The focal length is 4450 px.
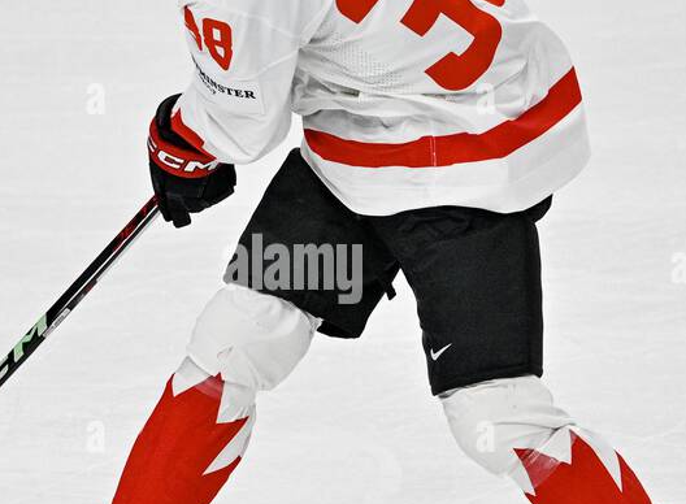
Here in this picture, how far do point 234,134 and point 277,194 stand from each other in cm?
39

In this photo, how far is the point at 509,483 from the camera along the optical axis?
21.8 ft

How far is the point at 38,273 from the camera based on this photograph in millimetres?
8003

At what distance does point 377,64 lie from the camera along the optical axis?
16.7ft

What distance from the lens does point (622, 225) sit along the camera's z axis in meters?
8.38

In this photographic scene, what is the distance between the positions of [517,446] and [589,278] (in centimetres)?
278

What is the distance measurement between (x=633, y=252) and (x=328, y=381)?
1.05 m

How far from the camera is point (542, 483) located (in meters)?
5.22

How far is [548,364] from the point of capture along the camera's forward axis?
24.1ft

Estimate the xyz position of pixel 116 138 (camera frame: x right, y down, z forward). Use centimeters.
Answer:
(-47, -24, 925)

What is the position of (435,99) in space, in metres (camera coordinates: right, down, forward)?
(0.11, -0.18, 5.16)

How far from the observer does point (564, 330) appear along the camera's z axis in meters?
7.58

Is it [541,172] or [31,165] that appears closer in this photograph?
[541,172]

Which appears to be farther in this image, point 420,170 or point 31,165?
point 31,165

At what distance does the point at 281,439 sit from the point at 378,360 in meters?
0.60

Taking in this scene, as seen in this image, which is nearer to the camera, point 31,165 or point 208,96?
point 208,96

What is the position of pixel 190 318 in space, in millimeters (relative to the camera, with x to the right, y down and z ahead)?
(-265, 116, 7719)

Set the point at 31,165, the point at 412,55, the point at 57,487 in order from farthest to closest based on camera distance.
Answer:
the point at 31,165 > the point at 57,487 > the point at 412,55

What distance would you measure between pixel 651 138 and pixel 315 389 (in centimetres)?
212

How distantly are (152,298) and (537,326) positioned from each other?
2707mm

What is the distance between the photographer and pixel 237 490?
21.6ft

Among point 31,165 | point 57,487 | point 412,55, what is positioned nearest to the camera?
point 412,55

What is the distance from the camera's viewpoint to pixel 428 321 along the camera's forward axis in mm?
5278
